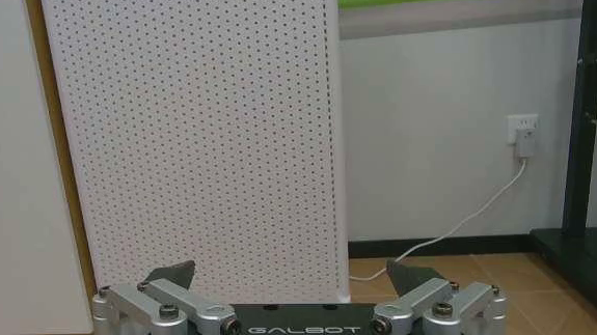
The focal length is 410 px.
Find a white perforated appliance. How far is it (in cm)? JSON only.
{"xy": [197, 107], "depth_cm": 76.8}
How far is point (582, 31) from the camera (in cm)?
102.0
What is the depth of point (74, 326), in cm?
90.4
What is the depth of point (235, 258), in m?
0.84
